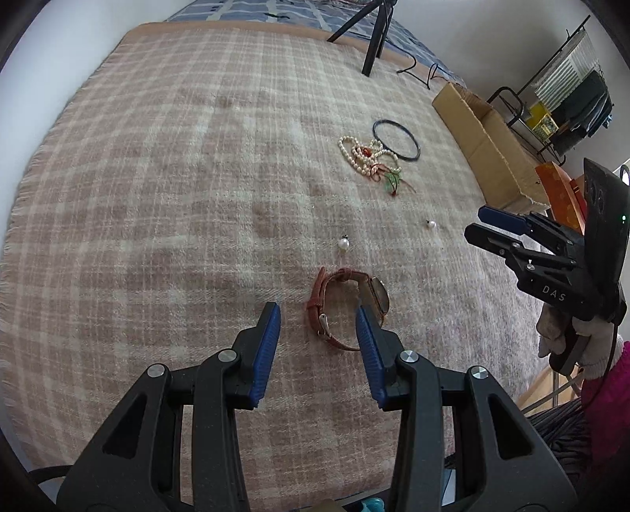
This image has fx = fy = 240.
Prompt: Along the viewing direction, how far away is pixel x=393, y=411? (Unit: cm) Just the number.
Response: 15.6

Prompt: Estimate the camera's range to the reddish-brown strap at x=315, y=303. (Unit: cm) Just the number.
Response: 16.3

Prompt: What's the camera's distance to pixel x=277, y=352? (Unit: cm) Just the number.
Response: 15.3

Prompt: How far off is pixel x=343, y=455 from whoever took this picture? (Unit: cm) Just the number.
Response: 13.3

